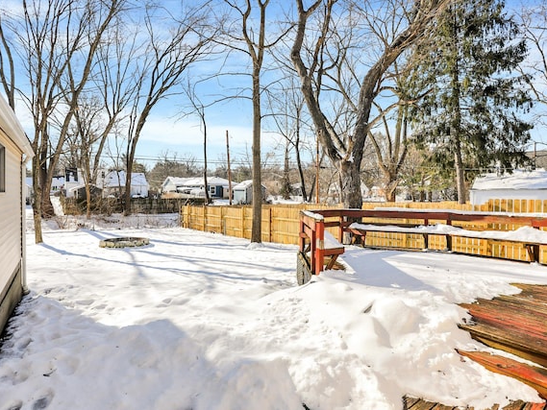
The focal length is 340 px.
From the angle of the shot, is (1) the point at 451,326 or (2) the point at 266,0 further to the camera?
(2) the point at 266,0

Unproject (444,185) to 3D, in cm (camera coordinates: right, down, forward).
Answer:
(964, -108, 1936)

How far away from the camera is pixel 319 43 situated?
31.3 feet

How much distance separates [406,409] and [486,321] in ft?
4.22

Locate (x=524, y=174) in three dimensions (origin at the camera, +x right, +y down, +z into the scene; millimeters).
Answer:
(9899, -1213, 13557)

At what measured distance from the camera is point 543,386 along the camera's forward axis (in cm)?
224

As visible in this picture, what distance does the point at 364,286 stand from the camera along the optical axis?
392 cm

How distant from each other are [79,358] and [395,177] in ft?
62.6

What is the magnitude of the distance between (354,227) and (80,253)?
7.68 m

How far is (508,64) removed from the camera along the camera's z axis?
15.5 m

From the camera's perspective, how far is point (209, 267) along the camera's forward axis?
765cm

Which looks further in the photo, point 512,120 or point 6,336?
point 512,120

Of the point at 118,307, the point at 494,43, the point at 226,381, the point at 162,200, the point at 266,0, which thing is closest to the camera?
the point at 226,381

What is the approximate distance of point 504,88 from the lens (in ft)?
50.8

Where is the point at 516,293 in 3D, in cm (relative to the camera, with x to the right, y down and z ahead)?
(260, 94, 367)

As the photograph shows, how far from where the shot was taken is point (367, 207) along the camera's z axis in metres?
12.9

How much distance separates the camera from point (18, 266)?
547cm

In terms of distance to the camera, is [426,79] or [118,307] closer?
[118,307]

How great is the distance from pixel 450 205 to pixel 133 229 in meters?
14.2

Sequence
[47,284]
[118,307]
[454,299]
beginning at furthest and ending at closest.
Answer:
1. [47,284]
2. [118,307]
3. [454,299]

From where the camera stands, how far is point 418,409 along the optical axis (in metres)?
2.18

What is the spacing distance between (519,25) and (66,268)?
2041 centimetres

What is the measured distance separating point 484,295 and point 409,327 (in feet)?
4.07
